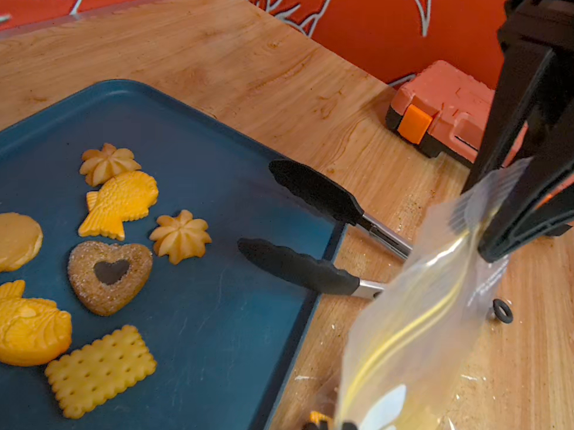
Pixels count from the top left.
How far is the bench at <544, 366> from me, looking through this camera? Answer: ~12.8 in.
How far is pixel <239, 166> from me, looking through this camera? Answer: ~15.4 in.
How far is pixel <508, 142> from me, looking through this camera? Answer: ~6.8 in.
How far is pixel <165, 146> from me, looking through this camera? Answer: ~15.0 in.
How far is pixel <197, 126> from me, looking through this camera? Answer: ~16.3 in.
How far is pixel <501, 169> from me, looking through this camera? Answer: ~6.3 in.
